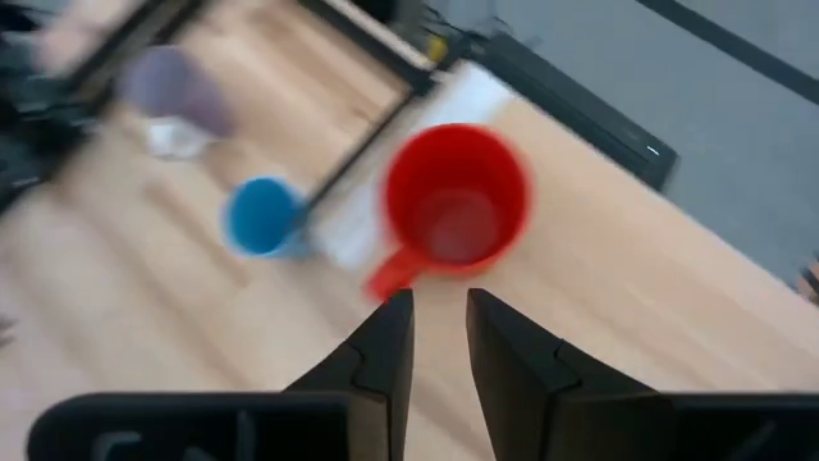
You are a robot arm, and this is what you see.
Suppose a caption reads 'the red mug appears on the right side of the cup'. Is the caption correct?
yes
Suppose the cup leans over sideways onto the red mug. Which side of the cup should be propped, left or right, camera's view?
right
